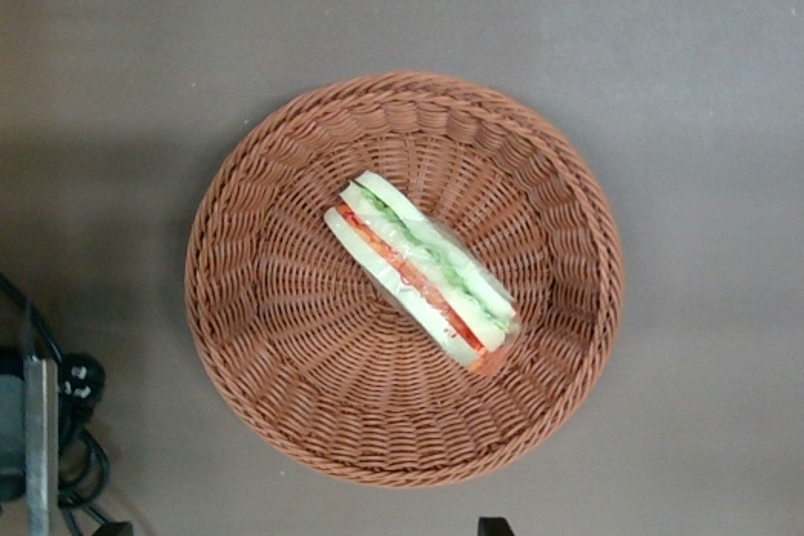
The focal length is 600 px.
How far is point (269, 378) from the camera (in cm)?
44.7
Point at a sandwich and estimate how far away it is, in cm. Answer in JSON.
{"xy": [424, 272], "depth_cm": 34.7}
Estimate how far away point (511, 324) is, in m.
0.334
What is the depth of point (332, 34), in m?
0.395
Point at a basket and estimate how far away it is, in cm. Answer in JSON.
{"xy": [286, 377], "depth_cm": 45.7}
